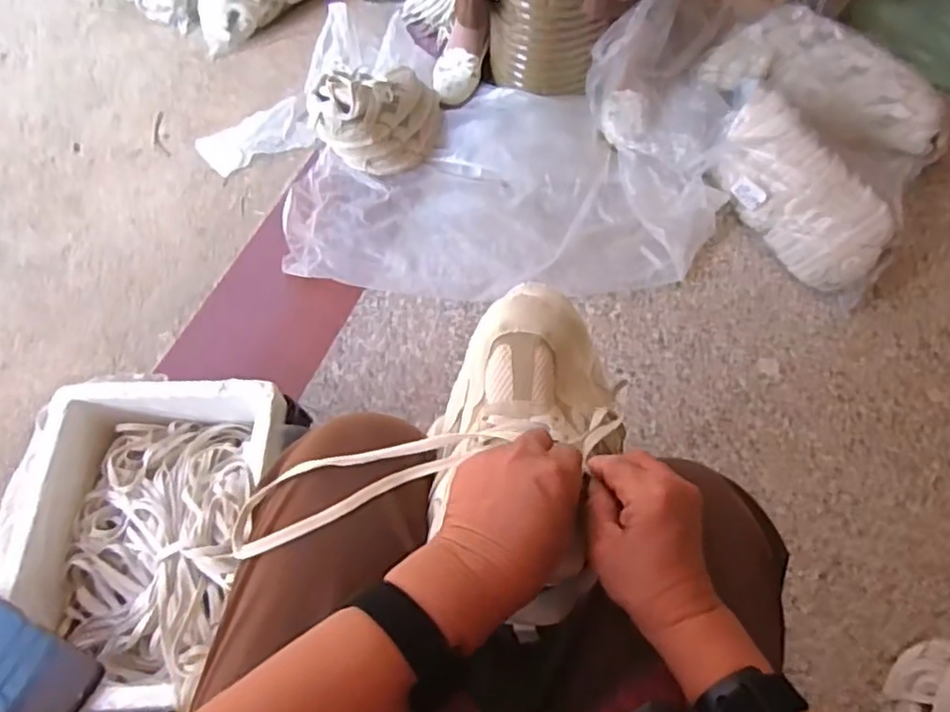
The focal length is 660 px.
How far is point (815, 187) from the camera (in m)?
1.003
